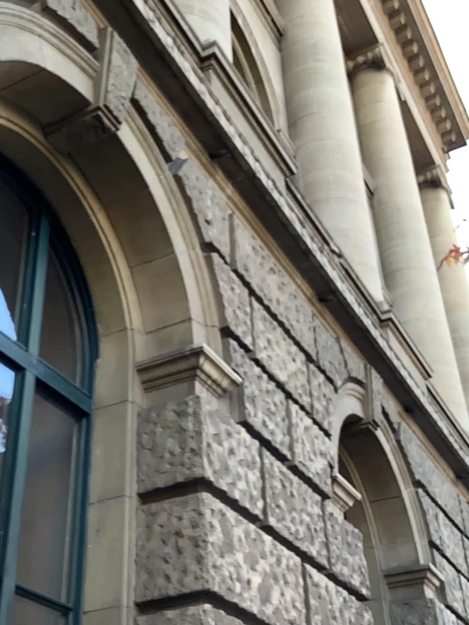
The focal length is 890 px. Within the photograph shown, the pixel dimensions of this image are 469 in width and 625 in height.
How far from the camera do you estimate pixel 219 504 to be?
4349 mm

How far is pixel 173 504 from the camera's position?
409cm

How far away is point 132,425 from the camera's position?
443cm

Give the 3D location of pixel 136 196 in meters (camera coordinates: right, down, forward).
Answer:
(-0.53, -0.62, 4.74)

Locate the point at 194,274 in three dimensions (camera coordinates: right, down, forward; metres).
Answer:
(-0.22, -0.20, 4.90)

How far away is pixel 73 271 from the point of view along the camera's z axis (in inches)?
188

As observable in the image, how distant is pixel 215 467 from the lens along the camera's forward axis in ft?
14.6

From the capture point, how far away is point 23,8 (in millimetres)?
3942

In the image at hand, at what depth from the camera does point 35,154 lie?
175 inches

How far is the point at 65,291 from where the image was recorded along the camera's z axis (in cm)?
463

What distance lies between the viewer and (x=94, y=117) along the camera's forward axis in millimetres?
4483
